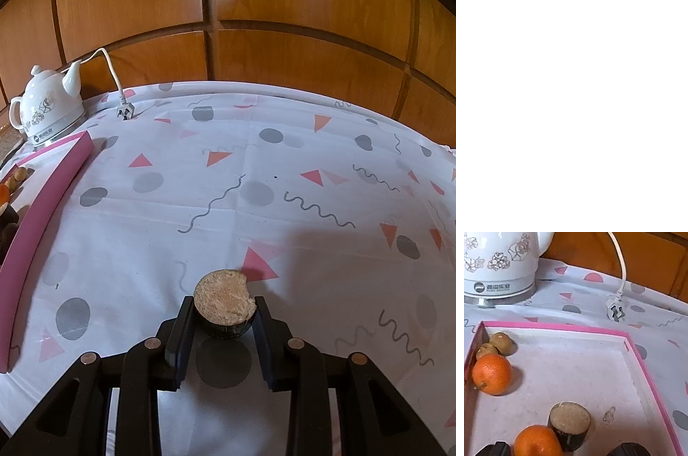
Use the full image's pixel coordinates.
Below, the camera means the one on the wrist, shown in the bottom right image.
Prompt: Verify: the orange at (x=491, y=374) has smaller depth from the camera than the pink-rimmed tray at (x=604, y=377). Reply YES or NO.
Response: YES.

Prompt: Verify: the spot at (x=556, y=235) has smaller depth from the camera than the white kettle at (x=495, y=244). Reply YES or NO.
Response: NO.

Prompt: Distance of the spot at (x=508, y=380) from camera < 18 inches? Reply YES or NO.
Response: YES.

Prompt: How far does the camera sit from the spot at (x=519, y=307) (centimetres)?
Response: I'd estimate 36.5 centimetres.

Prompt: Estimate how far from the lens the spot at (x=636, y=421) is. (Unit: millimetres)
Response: It's 235 millimetres away.

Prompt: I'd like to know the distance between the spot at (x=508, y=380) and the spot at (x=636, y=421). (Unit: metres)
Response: It comes to 0.133 metres.

